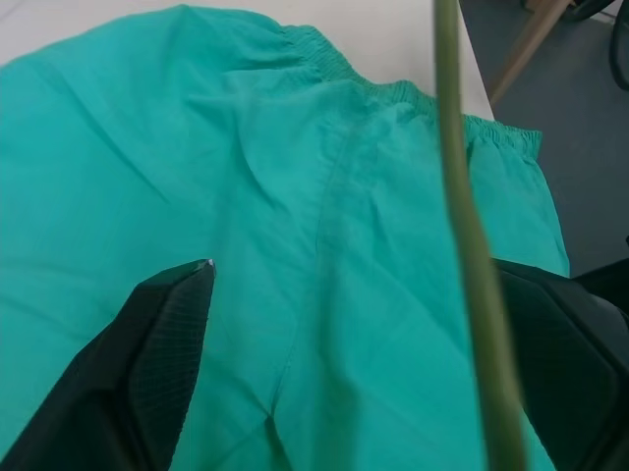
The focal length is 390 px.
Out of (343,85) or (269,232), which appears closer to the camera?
(269,232)

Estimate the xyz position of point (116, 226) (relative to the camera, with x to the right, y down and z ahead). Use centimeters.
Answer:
(-9.0, -0.5, 17.1)

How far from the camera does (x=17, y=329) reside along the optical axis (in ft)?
0.452

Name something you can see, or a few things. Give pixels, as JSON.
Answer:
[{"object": "wire", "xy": [461, 226]}]

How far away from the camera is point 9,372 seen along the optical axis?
12.9 centimetres

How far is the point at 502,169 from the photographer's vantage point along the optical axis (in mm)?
272

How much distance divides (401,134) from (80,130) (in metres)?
0.184

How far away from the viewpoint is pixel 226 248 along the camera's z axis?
17.6 centimetres

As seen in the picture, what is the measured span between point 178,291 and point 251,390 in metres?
0.077

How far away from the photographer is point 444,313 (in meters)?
0.176

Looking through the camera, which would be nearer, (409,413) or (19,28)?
(409,413)

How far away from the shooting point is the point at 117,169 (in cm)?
18.9

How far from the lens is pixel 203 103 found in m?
0.227

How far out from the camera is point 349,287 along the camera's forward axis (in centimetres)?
17.2

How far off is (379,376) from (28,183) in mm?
177

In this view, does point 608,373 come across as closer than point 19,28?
Yes

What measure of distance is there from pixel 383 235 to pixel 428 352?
0.062m

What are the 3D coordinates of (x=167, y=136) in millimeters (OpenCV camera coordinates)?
(-81, -54, 207)
